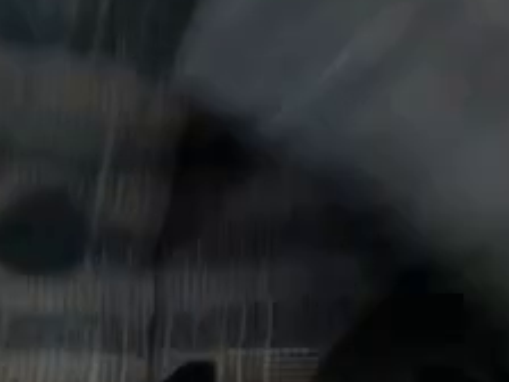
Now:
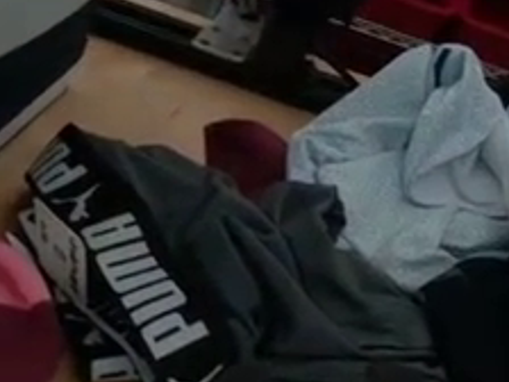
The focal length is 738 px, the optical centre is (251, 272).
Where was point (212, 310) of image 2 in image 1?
out of view
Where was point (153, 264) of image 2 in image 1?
hidden
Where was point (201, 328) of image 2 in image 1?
out of view
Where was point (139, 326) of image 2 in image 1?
out of view
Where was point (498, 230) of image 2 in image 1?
out of view
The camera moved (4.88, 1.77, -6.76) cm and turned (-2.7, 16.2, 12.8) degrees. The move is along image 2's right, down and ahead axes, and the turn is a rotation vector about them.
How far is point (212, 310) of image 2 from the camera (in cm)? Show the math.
In image 1: out of view, so can't triangulate
Estimated depth ~ 31.1 cm
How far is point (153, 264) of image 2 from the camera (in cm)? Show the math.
In image 1: hidden, so can't triangulate
Estimated depth ~ 32.0 cm
